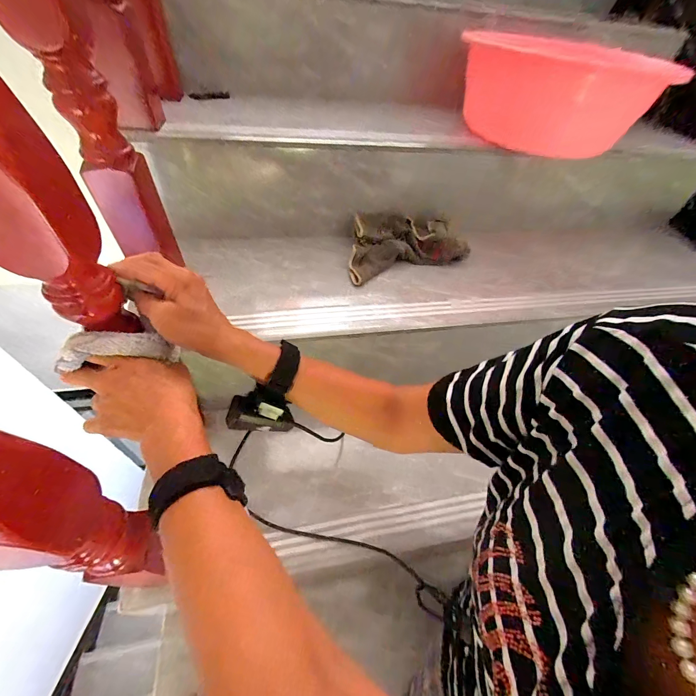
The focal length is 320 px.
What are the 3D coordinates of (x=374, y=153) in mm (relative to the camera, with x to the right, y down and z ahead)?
(47, -343, 564)

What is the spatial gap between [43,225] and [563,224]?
3.202 feet

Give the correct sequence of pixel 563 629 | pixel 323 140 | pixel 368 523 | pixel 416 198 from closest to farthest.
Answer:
pixel 563 629
pixel 368 523
pixel 323 140
pixel 416 198

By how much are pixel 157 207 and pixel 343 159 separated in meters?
0.314

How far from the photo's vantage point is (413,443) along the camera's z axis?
36.6 centimetres

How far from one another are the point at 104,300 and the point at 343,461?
0.403 meters

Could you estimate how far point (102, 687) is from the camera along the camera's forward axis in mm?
307

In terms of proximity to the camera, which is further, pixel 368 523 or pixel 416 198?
pixel 416 198

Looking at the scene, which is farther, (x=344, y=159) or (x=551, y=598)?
(x=344, y=159)

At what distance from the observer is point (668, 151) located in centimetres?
68.9

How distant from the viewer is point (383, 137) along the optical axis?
1.866 feet

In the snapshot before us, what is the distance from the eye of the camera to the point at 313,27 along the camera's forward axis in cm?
67.2

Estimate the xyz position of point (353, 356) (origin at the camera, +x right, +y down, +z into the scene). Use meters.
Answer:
(0.009, 0.014, 0.540)

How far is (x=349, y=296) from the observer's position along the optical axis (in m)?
0.538

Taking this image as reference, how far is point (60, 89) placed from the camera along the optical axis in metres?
0.308

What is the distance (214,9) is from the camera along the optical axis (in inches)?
22.64

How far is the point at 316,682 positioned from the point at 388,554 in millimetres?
315

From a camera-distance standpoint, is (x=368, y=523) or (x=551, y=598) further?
(x=368, y=523)

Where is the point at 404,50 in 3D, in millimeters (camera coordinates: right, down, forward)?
(134, -710, 761)

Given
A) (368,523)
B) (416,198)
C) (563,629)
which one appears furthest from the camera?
(416,198)

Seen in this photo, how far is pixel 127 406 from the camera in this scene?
0.292 metres

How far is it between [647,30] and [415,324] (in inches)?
38.32

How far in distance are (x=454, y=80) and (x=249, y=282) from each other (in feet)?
2.889
